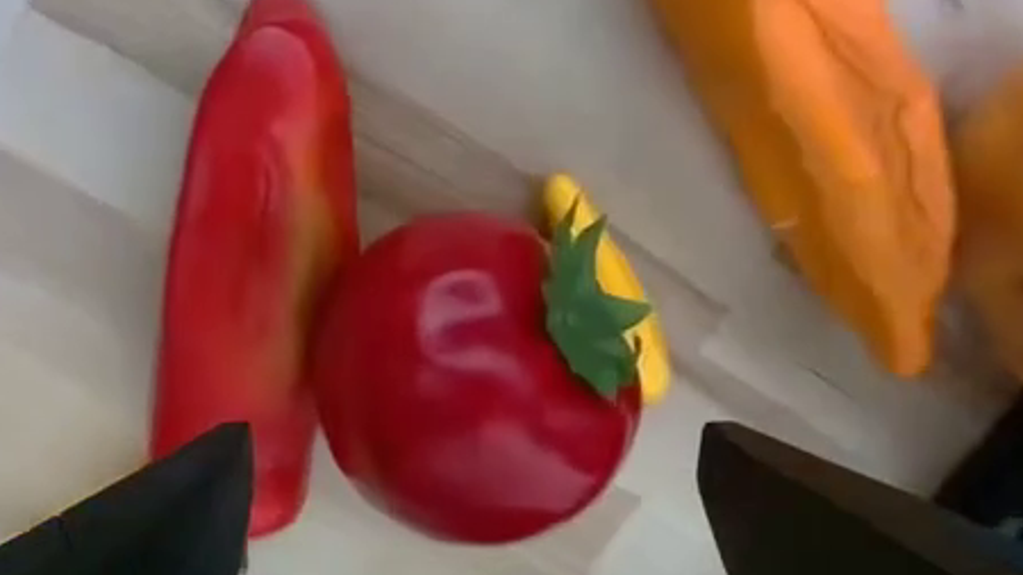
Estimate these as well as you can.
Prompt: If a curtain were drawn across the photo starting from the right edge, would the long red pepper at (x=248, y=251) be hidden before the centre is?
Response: no

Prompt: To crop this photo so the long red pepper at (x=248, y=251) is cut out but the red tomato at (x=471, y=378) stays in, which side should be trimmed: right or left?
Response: left

